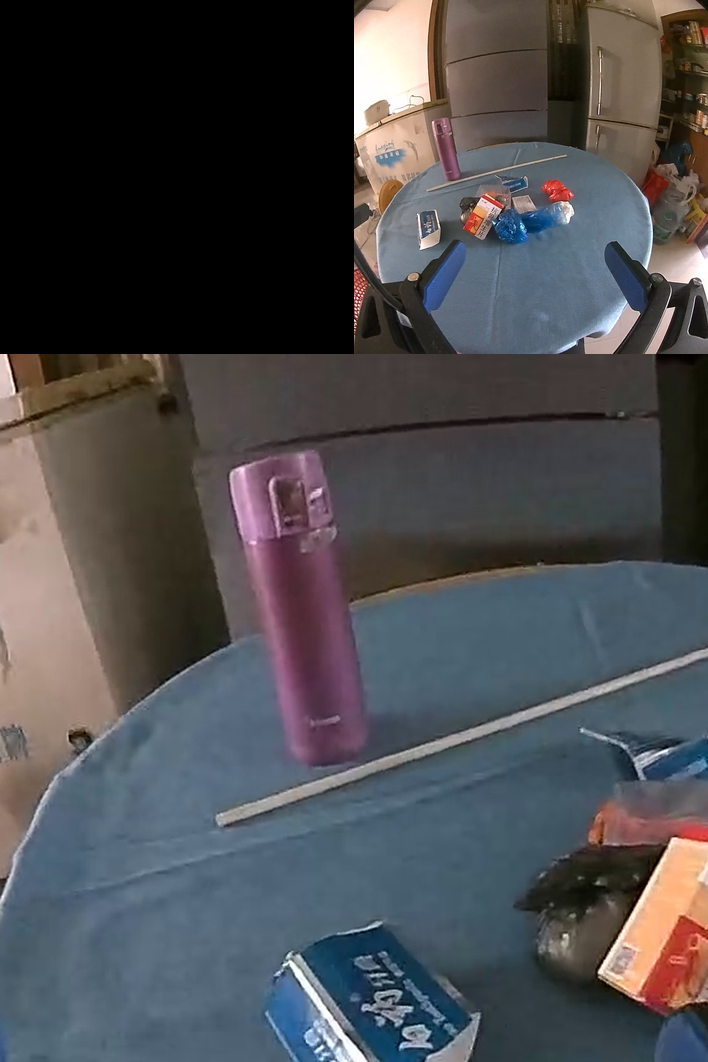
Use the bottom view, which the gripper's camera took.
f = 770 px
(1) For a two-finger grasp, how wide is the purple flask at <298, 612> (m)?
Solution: about 0.062 m
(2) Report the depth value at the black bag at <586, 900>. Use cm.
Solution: about 36.0 cm
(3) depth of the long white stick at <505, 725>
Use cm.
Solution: about 57.9 cm
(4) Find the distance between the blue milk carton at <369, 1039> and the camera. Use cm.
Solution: about 32.3 cm
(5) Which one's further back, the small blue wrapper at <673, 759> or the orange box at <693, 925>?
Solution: the small blue wrapper
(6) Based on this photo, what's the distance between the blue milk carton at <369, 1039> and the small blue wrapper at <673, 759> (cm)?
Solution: about 29.3 cm
